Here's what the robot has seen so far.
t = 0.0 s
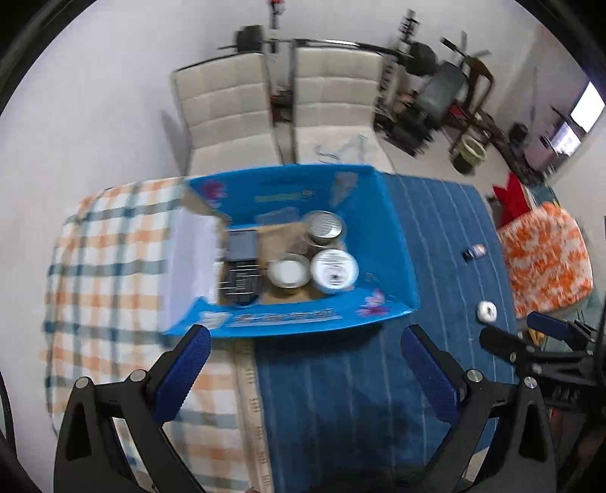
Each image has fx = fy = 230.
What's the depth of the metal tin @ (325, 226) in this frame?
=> 36.9cm.
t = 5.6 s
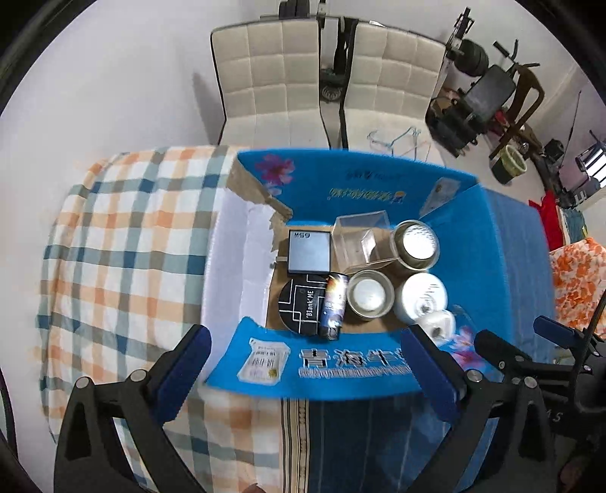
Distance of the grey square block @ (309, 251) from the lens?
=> 28.9cm.
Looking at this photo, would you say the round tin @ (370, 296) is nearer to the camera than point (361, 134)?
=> Yes.
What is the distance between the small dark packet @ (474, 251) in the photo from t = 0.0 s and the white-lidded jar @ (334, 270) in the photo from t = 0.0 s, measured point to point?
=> 34.6cm.
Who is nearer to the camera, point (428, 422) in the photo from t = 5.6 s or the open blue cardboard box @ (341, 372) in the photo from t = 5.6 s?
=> The open blue cardboard box @ (341, 372) in the photo from t = 5.6 s.
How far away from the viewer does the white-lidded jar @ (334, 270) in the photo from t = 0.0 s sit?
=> 35.9cm.
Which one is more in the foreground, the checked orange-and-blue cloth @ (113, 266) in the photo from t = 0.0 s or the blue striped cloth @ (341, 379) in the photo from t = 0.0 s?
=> The blue striped cloth.
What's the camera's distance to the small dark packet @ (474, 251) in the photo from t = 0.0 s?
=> 42.2cm.
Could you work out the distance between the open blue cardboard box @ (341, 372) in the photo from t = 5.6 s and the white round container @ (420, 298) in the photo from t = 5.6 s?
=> 13.8cm.
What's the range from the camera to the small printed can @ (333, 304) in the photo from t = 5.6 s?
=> 25.7cm.
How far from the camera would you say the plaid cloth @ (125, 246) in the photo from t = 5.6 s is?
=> 31.6cm.
